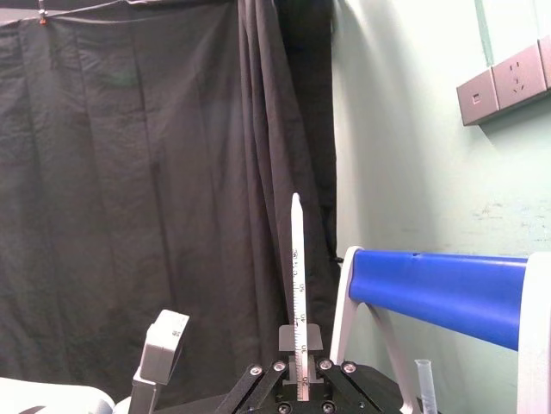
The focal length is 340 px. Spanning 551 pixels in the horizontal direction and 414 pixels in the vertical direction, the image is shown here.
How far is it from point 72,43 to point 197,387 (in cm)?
126.0

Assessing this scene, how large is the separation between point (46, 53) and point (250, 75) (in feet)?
2.464

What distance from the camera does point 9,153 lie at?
114.4 centimetres

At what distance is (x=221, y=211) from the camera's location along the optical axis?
116.7cm

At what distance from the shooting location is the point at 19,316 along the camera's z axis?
3.657ft

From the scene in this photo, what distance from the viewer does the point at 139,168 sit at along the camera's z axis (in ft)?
3.810

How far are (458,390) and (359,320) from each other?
16.71 inches

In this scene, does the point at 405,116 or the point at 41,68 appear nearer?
the point at 405,116

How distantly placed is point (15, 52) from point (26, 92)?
0.151 metres

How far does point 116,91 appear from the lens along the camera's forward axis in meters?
1.169

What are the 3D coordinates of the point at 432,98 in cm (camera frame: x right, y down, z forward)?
(38.0, -28.1, 83.3)

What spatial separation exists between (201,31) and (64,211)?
2.599 ft

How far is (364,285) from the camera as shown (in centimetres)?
46.4

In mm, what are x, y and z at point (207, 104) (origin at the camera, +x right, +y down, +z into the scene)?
(-253, -379, 1191)

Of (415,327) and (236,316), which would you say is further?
(236,316)

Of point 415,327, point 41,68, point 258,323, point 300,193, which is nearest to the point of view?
point 300,193

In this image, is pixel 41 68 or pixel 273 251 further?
pixel 41 68

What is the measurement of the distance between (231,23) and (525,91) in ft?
3.268

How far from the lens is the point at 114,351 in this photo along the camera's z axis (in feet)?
3.703

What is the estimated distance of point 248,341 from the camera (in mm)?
1084

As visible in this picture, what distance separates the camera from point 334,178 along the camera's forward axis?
1191 millimetres

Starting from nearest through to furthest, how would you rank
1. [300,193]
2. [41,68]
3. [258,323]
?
[300,193] → [258,323] → [41,68]

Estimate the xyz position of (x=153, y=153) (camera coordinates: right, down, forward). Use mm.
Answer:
(-432, -205, 1167)
